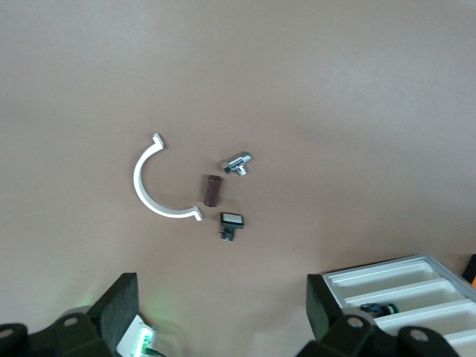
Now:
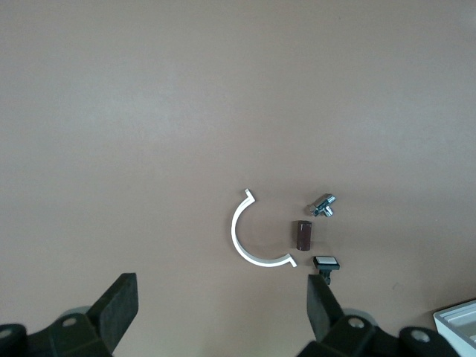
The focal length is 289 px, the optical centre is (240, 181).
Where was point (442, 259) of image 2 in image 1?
[343, 229]
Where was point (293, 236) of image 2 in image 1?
[202, 189]
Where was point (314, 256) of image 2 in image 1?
[221, 212]
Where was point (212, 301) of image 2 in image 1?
[111, 243]
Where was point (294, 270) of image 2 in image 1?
[199, 224]
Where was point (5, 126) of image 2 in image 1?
out of view
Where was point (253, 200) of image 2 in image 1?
[161, 147]
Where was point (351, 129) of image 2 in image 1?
[281, 86]
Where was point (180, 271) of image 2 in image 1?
[76, 209]
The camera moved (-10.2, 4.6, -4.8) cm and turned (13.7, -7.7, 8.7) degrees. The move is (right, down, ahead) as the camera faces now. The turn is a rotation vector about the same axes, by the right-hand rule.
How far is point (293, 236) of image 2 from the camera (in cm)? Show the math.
Match in image 1: (202, 189)
Lens distortion: small
Corrected for the turn = (202, 189) rotated by (-13.7, 7.7, -8.7) degrees = (247, 262)
Shift in x = 247 − 293 = -46 px
Pixels from centre = 247 − 240 = 7 px
Depth = (focal length × move right − pixels from centre × move ahead) / shift = (289 × (-10.2) − 7 × (-4.8)) / (-46) = (-2947.8 − (-33.6)) / (-46) = -2914.2 / (-46) = 63.4 cm
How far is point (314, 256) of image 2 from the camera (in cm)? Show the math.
Match in image 1: (221, 212)
Lens distortion: small
Corrected for the turn = (221, 212) rotated by (-13.7, 7.7, -8.7) degrees = (271, 285)
Shift in x = 271 − 314 = -43 px
Pixels from centre = 271 − 240 = 31 px
Depth = (focal length × move right − pixels from centre × move ahead) / shift = (289 × (-10.2) − 31 × (-4.8)) / (-43) = (-2947.8 − (-148.8)) / (-43) = -2799 / (-43) = 65.1 cm
